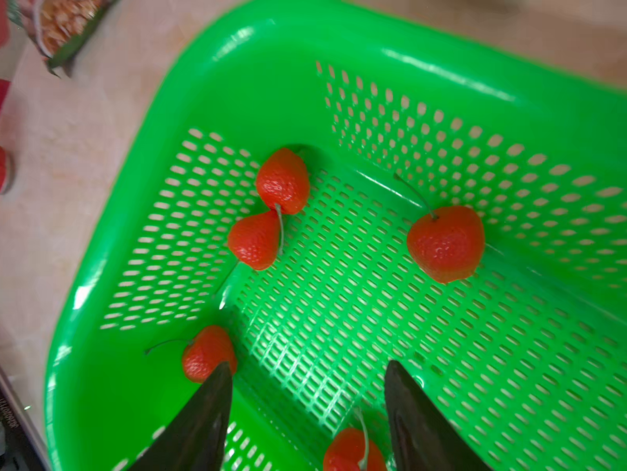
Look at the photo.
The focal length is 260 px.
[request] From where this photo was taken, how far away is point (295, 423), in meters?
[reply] 0.201
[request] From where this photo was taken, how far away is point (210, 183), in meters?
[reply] 0.155
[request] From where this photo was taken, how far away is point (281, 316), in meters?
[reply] 0.209
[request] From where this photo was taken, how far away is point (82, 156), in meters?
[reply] 0.299
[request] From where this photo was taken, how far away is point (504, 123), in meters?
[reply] 0.097
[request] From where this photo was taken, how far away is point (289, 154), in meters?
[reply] 0.179
